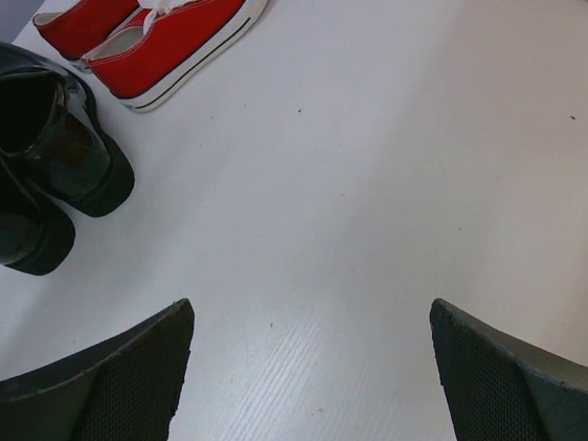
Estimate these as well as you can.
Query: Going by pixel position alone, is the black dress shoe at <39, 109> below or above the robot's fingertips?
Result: In the camera image, the black dress shoe at <39, 109> is above the robot's fingertips.
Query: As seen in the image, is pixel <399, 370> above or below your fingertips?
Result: In the image, pixel <399, 370> is below the fingertips.
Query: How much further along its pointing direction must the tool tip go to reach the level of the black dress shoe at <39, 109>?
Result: 29.9 cm from the fingertips.
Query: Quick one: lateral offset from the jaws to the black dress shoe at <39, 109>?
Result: Around 27.7 cm left.
